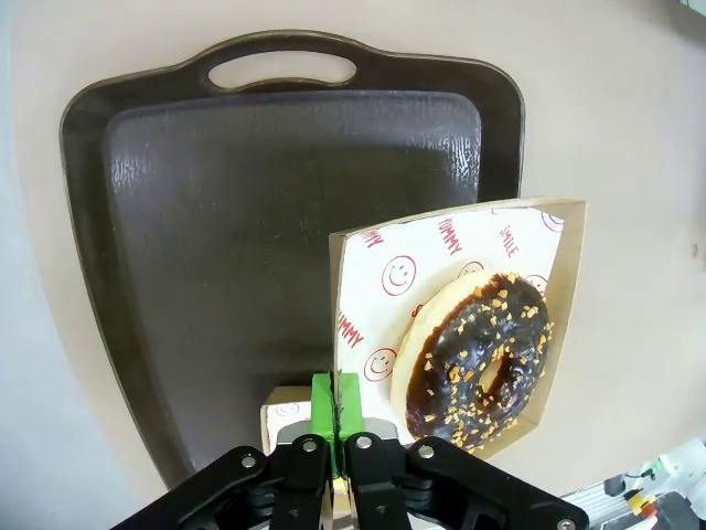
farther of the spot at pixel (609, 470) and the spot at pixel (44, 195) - The spot at pixel (609, 470).
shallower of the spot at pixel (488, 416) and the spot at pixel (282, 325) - The spot at pixel (488, 416).
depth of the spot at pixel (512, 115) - 222 millimetres.
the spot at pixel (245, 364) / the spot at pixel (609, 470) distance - 523 millimetres.
